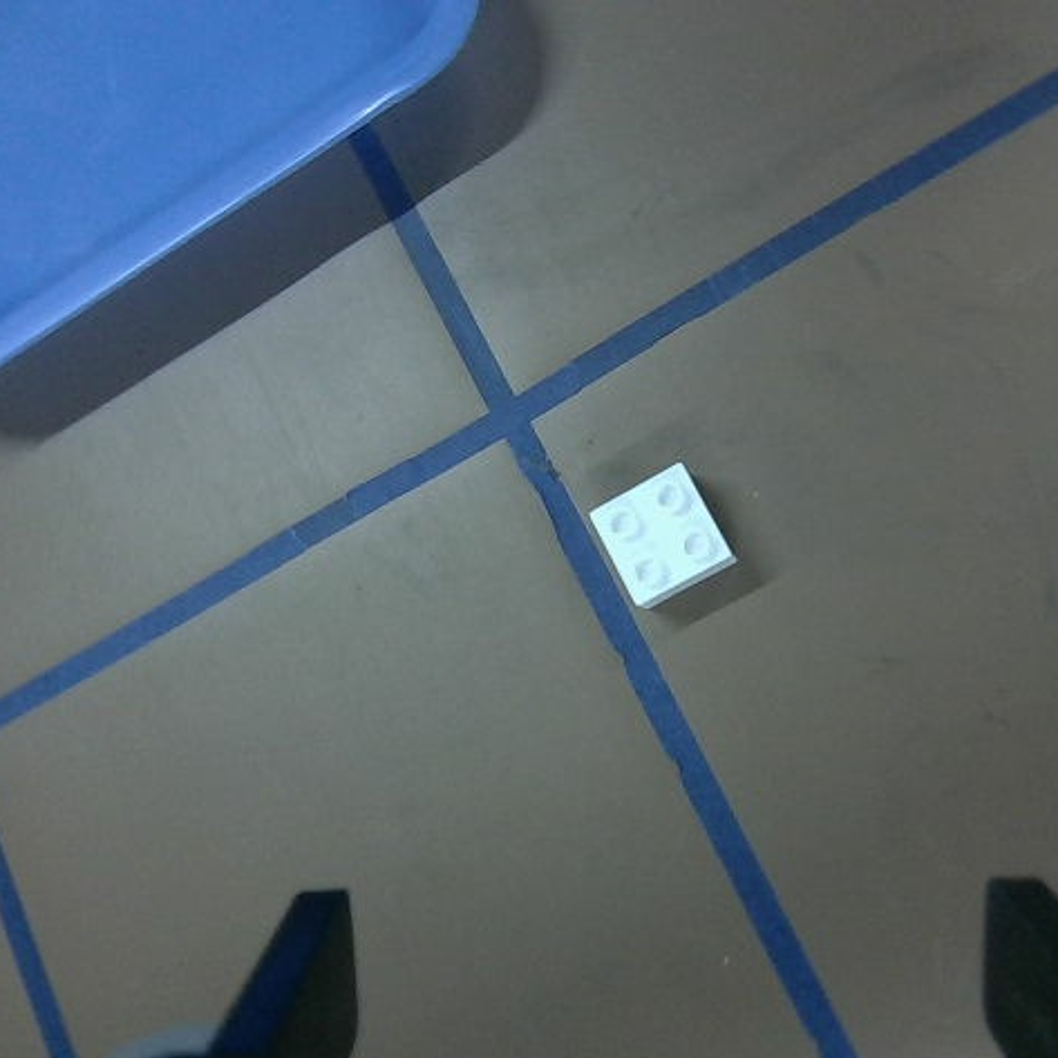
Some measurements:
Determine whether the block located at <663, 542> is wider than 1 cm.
Yes
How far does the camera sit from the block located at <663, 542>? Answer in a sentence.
The estimated depth of the block located at <663, 542> from the camera is 12.0 in.
